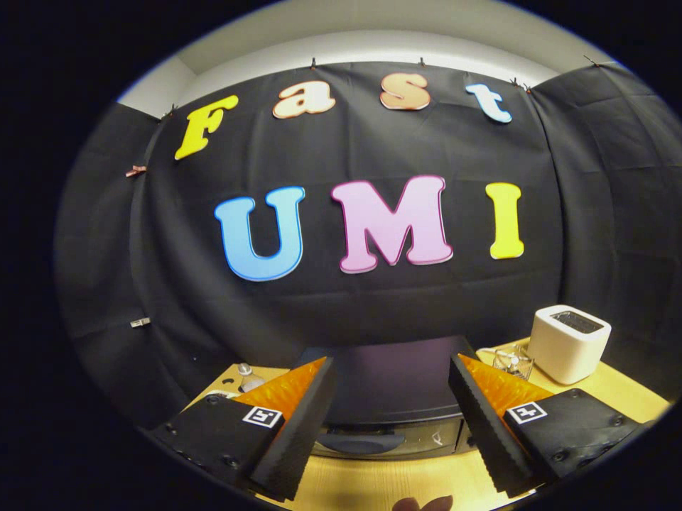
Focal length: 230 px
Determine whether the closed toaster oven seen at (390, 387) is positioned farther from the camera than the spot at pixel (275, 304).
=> no
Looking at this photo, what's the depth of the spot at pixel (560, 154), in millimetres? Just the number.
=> 574
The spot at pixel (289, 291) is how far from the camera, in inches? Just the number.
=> 28.6
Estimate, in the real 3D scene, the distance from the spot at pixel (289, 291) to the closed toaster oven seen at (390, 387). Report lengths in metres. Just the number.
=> 0.521
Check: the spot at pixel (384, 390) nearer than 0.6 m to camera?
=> yes
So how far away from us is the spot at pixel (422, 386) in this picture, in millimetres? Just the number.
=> 249
